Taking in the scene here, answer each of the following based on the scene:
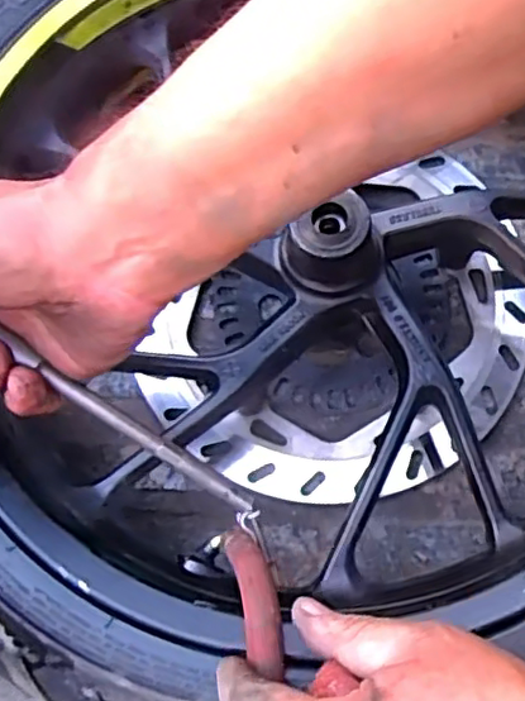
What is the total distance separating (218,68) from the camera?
0.921ft

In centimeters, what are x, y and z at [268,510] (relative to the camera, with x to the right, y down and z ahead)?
(0.8, 10.6, 49.0)

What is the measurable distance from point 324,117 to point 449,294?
11.05 inches

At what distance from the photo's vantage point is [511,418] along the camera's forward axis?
1.620 feet

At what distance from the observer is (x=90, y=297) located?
31.7 cm

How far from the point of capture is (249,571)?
14.68 inches

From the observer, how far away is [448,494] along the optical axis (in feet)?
1.589

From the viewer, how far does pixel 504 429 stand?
490 mm

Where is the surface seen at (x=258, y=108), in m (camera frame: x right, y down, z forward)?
(0.001, -0.088, 0.272)

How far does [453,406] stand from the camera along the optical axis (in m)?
0.413

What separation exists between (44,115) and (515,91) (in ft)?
1.076

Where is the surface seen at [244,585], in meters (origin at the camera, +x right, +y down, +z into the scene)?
(-0.006, 0.116, 0.367)

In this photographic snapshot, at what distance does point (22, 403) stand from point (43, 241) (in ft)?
0.325

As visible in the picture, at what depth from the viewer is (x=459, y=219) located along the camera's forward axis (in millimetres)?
446

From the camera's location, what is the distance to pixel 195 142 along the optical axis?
0.283m
